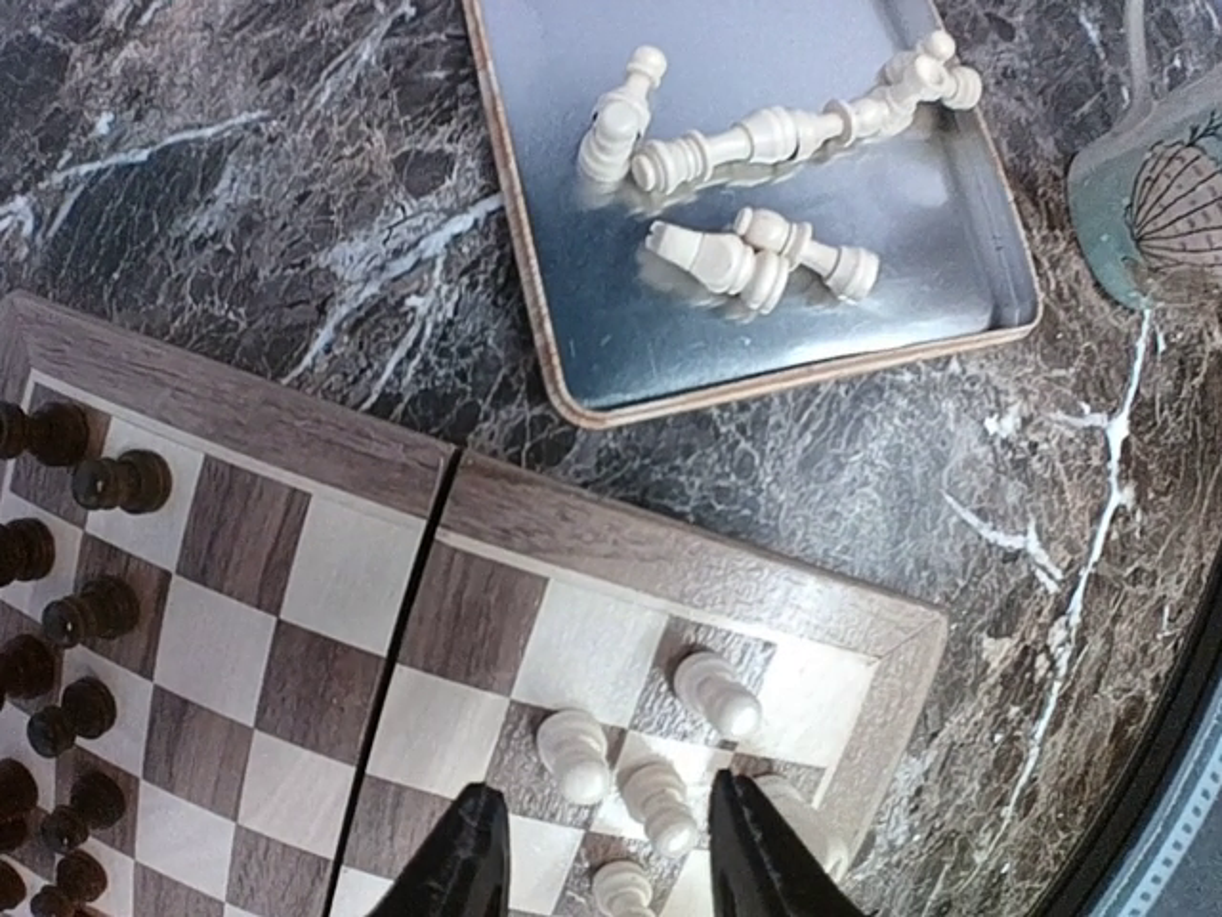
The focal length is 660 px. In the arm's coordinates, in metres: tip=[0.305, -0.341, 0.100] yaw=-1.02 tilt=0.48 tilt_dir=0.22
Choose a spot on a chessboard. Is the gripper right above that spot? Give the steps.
Chessboard: at (270, 574)
Spot straight below the gripper: (569, 700)
Gap right in the image ≈ -0.070 m
Gap up in the image ≈ 0.031 m
Image right, in the arm's axes = (cos(yaw), sin(yaw)) = (cos(-1.02), sin(-1.02)) = (0.523, -0.852)
Image up, in the arm's axes = (-sin(yaw), cos(yaw)) = (0.852, 0.523)
Move = gap right * image right + gap up * image up = -0.070 * (0.523, -0.852) + 0.031 * (0.852, 0.523) = (-0.010, 0.076) m
Goal = tip + move = (0.305, -0.341) + (-0.010, 0.076) = (0.295, -0.265) m
Distance to move = sqrt((-0.010)^2 + 0.076^2) = 0.077 m
Lined up (within 0.02 m)? 0.077 >= 0.02, so no
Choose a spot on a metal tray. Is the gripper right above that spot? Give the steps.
Metal tray: at (631, 352)
Spot straight below the gripper: (569, 700)
Gap right in the image ≈ 0.021 m
Gap up in the image ≈ 0.086 m
Image right, in the arm's axes = (cos(yaw), sin(yaw)) = (cos(-1.02), sin(-1.02)) = (0.523, -0.852)
Image up, in the arm's axes = (-sin(yaw), cos(yaw)) = (0.852, 0.523)
Move = gap right * image right + gap up * image up = 0.021 * (0.523, -0.852) + 0.086 * (0.852, 0.523) = (0.084, 0.027) m
Goal = tip + move = (0.305, -0.341) + (0.084, 0.027) = (0.389, -0.314) m
Distance to move = sqrt(0.084^2 + 0.027^2) = 0.088 m
Lined up (within 0.02 m)? 0.088 >= 0.02, so no
